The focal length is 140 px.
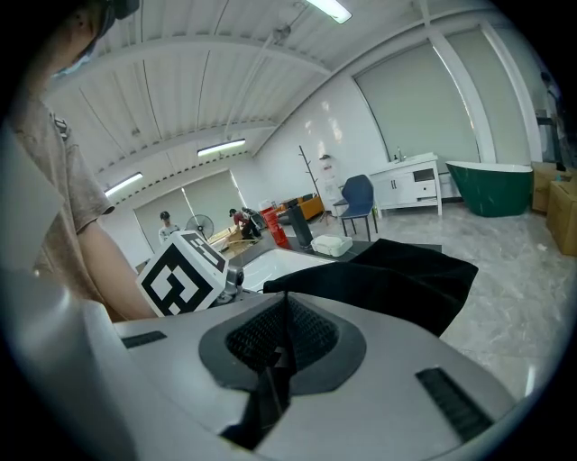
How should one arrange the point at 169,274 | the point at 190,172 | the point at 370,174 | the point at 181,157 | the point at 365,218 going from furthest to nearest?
the point at 190,172 > the point at 181,157 > the point at 370,174 > the point at 365,218 > the point at 169,274

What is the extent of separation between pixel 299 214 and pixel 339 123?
2.881m

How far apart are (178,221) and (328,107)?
17.111 ft

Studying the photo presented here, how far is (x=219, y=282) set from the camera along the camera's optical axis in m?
0.092

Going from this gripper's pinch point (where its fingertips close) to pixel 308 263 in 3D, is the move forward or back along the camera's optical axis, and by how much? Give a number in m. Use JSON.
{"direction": "forward", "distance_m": 0.330}

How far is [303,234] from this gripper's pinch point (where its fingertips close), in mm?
375

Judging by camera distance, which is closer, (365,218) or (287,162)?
(365,218)

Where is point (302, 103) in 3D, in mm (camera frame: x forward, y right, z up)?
(2512, 340, 2883)

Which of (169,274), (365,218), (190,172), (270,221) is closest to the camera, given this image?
(169,274)

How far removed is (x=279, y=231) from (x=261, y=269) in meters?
0.187

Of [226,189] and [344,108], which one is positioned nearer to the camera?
[344,108]

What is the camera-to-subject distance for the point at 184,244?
0.093 m

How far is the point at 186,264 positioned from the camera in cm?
8.9

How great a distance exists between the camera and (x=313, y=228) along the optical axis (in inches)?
115.21

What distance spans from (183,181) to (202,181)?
637 mm

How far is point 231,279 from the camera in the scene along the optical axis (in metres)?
0.143

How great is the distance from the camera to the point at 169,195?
356.2cm

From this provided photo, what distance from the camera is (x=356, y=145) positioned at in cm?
223.6

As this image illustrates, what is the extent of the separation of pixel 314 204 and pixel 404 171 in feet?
7.349

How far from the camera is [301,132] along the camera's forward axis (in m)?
2.962

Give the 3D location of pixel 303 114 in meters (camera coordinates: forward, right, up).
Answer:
(2.660, 0.366, 2.666)

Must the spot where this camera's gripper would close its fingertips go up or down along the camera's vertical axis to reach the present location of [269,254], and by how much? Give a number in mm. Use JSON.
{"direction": "down", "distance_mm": 75}

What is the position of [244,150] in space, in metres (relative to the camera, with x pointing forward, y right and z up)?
(4.500, -1.582, 2.831)

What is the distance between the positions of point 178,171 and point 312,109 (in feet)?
13.883

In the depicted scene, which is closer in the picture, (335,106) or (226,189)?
(335,106)

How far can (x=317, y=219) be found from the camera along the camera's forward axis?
3.327m

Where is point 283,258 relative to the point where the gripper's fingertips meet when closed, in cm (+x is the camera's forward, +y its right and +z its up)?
(47.3, -1.2, -8.2)
